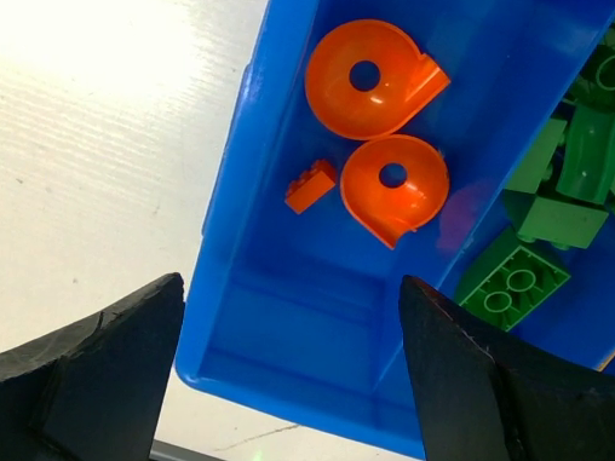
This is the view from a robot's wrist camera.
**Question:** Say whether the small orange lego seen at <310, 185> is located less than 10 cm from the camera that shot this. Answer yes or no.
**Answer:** No.

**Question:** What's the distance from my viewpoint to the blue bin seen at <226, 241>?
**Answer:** 16.3 cm.

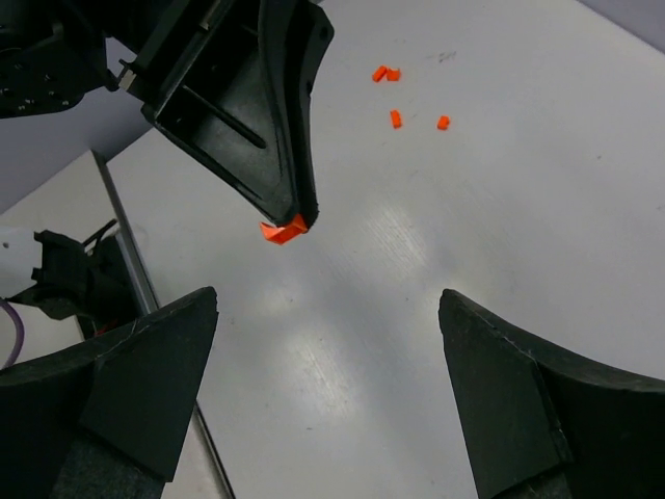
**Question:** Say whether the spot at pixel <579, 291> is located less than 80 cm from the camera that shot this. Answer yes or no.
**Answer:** Yes.

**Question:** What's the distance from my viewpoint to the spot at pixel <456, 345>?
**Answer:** 12.6 cm.

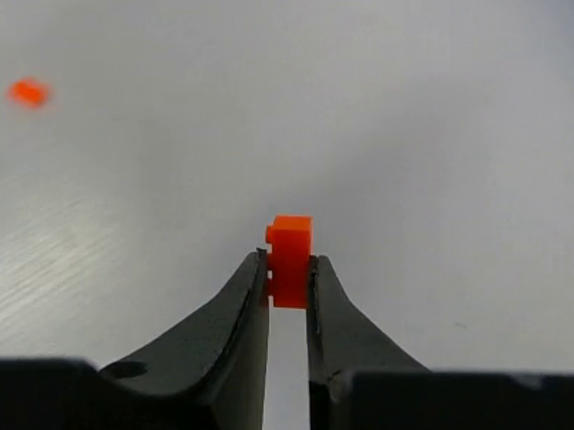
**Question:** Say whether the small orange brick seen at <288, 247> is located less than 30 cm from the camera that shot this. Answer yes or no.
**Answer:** Yes.

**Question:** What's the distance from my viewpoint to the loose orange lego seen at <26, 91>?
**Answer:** 34.3 cm.

